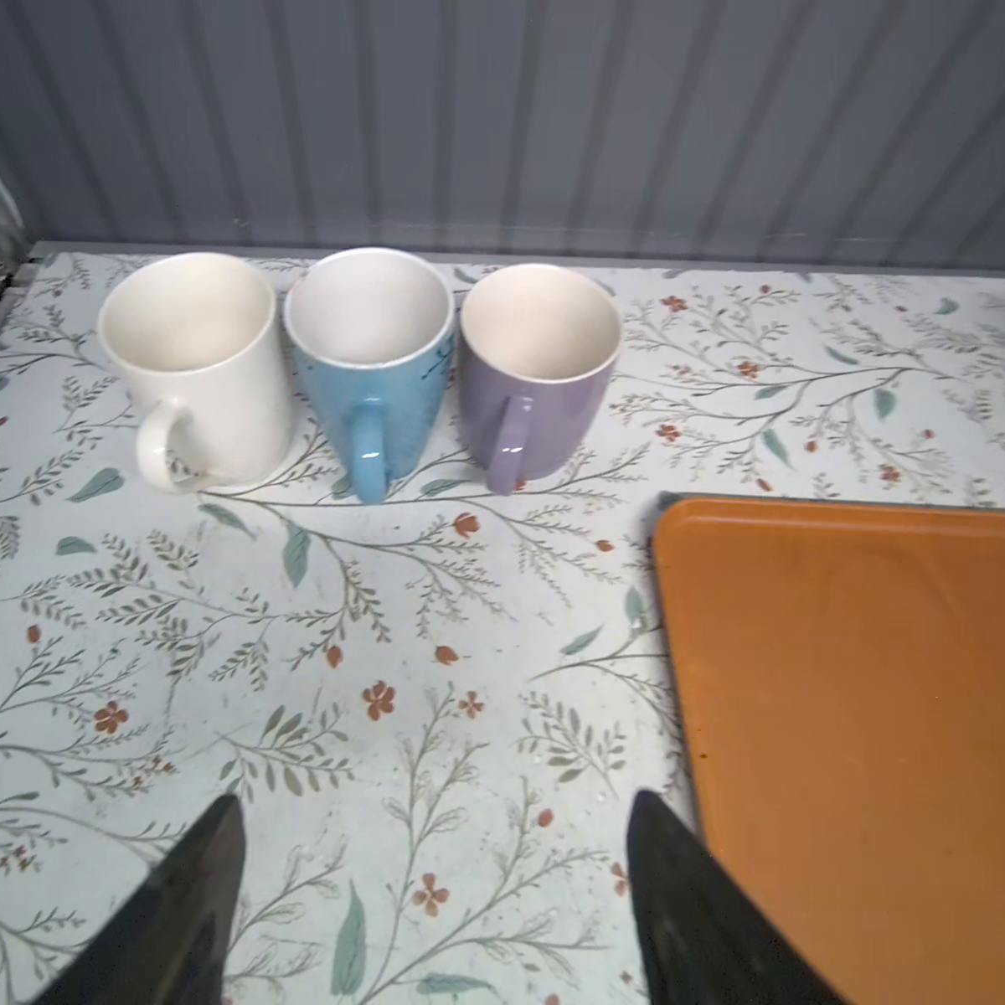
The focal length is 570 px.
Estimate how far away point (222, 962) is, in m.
0.09
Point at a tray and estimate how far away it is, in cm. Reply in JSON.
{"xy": [961, 724], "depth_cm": 27.3}
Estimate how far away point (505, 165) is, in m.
0.44
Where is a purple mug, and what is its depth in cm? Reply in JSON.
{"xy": [542, 329], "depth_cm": 33.7}
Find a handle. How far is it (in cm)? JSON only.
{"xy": [519, 406], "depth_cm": 27.9}
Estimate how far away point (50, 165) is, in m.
0.45
